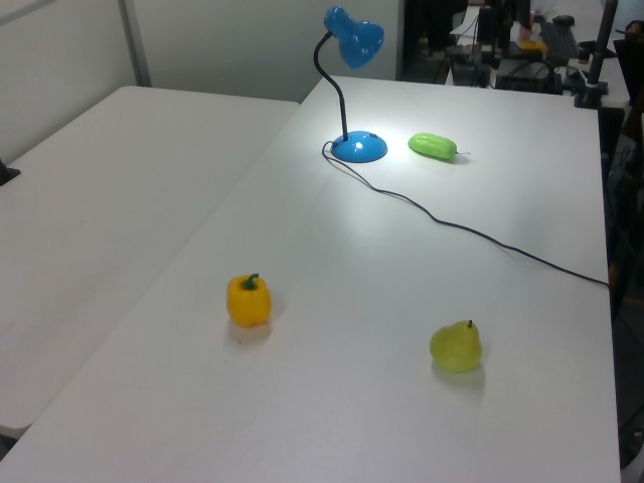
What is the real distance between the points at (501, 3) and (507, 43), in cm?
11.0
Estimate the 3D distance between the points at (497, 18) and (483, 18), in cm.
4.1
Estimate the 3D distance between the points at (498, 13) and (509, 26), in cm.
8.9
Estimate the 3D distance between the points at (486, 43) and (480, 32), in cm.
2.2
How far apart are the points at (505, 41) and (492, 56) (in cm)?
9.3
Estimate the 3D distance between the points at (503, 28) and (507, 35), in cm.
1.5
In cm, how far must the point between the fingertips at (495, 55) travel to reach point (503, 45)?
4.4
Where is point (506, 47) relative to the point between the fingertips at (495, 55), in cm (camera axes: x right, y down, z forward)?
2.8, -2.3, 2.5
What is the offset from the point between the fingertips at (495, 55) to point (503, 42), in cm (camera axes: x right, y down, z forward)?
2.2, -3.2, 2.3
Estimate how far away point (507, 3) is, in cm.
110.4
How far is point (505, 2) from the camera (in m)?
1.098
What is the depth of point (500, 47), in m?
1.185
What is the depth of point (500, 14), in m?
1.087
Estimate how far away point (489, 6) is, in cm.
107.6
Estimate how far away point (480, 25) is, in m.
1.067
